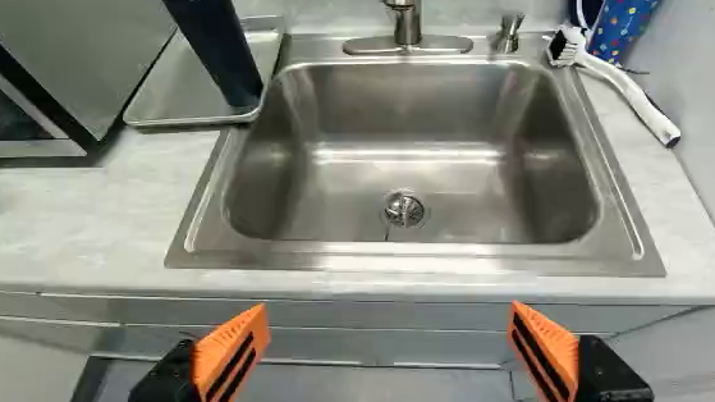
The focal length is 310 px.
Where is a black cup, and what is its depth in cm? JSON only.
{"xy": [198, 0], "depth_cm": 38.9}
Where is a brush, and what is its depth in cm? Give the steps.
Pixel: (568, 45)
Edge pixels: (552, 38), (676, 125)
Size in pixels = √((676 − 552)² + (125 − 38)²) = 151 px
Physical size ≈ 25.6 cm
Distance from the camera = focal length × physical size ÷ size in pixels = 310 × 25.6 ÷ 151 = 52.6 cm
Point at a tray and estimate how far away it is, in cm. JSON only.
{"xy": [178, 94], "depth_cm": 56.4}
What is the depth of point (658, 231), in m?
0.394
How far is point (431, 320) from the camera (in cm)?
46.2
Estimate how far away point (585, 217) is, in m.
0.436
